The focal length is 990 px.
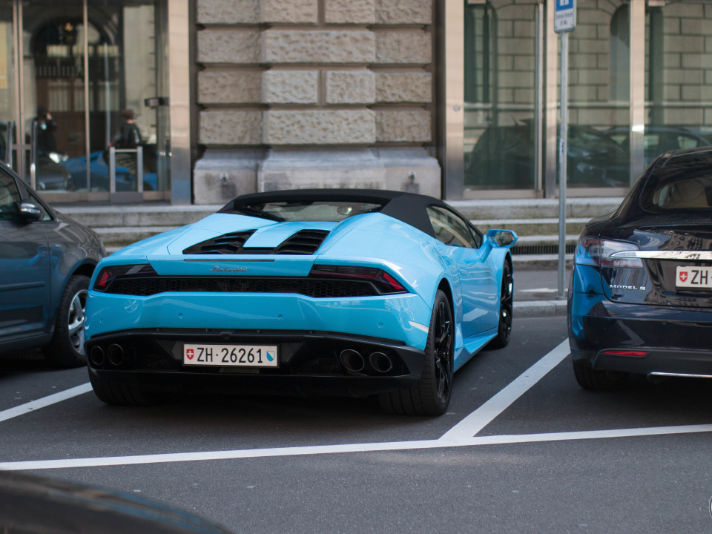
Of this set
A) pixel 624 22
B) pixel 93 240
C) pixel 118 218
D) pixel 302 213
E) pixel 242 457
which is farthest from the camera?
pixel 624 22

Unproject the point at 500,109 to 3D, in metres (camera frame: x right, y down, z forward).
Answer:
(2.01, -2.20, 13.83)

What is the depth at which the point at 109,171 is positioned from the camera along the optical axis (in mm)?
13445

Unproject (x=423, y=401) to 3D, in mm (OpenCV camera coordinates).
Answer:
(332, 666, 4895)

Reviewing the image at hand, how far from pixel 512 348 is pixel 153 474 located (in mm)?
3736

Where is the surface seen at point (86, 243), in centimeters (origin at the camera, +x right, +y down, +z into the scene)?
(-185, -16, 678)

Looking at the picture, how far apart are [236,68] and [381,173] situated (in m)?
2.32

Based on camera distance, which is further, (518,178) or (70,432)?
(518,178)

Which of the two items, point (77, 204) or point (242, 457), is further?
point (77, 204)

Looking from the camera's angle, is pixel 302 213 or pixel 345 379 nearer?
pixel 345 379

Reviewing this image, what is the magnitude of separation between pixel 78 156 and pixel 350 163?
3.88 m

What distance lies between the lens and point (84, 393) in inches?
227

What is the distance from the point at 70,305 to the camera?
650cm

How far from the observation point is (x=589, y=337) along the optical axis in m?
4.97

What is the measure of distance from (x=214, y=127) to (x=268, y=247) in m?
8.22

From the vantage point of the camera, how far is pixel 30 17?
522 inches

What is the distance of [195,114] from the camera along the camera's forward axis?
42.3 feet

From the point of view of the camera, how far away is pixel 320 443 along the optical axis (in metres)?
4.55

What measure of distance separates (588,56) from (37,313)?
10232mm

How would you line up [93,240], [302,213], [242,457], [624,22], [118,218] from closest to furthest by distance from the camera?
1. [242,457]
2. [302,213]
3. [93,240]
4. [118,218]
5. [624,22]

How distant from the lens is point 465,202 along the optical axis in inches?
513

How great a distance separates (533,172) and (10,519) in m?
13.0

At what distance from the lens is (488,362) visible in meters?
6.68
